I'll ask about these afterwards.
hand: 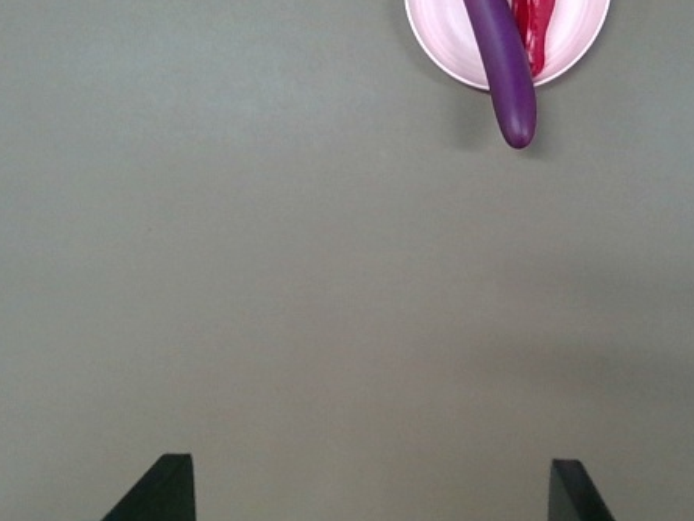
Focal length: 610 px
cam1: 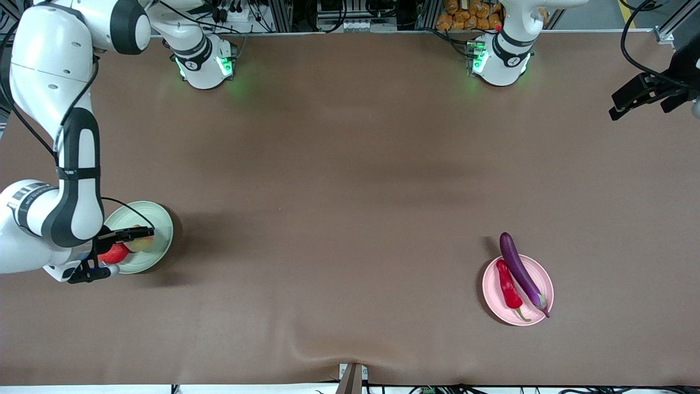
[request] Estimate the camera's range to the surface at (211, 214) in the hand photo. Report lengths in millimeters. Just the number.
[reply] 669
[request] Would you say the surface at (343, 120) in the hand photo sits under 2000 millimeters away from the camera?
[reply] Yep.
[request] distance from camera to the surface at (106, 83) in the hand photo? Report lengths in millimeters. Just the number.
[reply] 662
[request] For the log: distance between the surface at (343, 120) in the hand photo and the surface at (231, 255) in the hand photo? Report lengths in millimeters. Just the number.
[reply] 189
